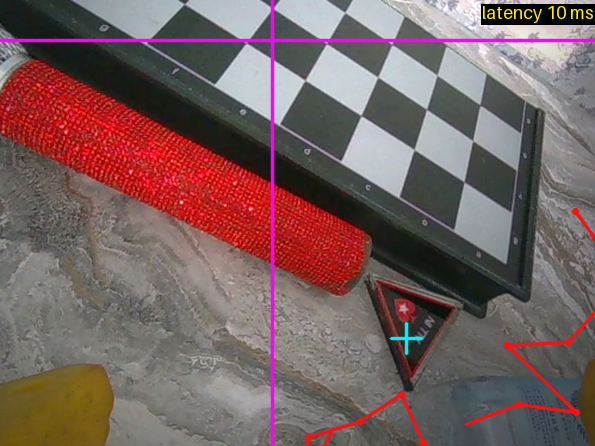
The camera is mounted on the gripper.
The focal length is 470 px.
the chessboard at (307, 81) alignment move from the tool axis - left: 0.021 meters, up: 0.022 meters
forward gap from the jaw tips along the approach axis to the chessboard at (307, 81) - 0.215 meters
